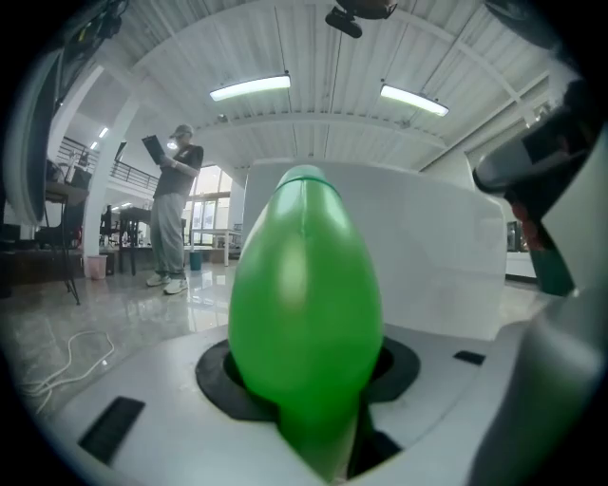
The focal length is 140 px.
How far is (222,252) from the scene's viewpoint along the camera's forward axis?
314.3cm

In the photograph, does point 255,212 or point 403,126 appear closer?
point 255,212

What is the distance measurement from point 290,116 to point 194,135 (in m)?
2.160

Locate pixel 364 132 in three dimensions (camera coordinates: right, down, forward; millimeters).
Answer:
(1256, -2413, 2524)

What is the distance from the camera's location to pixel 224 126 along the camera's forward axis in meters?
2.205

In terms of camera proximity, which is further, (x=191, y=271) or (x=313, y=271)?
(x=191, y=271)

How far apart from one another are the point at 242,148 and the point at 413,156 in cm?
453.1

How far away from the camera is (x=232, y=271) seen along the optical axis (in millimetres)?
2350

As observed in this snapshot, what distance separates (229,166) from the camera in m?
3.853

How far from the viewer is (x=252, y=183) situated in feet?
0.677

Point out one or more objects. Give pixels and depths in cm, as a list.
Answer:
- bottle (305,294): 5.8 cm

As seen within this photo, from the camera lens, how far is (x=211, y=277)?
5.659ft

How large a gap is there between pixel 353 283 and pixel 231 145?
430.4 centimetres

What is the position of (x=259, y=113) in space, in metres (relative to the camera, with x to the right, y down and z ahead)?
(-0.881, -2.488, 2.108)

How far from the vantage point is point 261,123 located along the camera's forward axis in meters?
2.202

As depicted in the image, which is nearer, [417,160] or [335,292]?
[335,292]

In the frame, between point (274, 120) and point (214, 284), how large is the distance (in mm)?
2908

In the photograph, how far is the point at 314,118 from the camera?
7.028 feet
